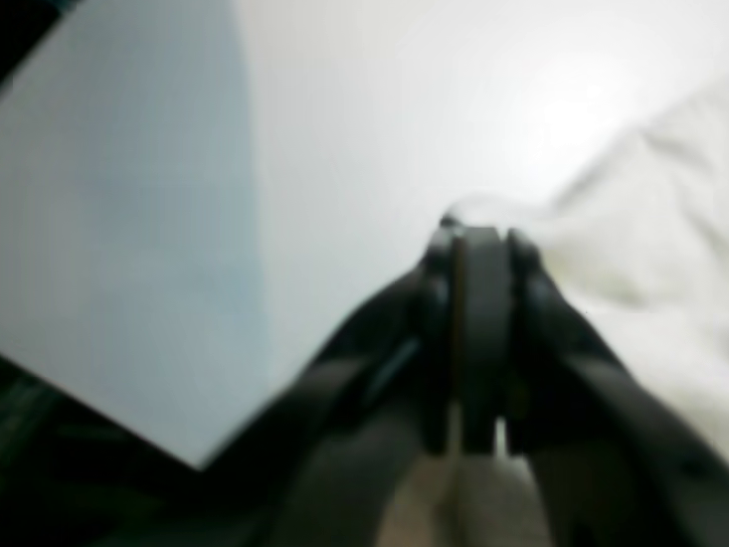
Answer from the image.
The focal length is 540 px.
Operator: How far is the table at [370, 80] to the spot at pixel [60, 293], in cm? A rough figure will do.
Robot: The distance of the table at [370, 80] from the spot at pixel [60, 293] is about 15 centimetres.
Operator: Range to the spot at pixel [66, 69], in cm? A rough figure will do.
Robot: The estimated depth of the spot at pixel [66, 69] from the camera is 25 centimetres.
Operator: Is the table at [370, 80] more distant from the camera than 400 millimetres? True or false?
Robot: False.
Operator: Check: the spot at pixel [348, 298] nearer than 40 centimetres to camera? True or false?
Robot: True.
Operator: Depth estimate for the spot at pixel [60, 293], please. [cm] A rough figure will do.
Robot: Relative to the camera, the spot at pixel [60, 293] sits at a depth of 23 centimetres.
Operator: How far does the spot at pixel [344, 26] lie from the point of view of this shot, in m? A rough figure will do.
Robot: The spot at pixel [344, 26] sits 0.24 metres from the camera.
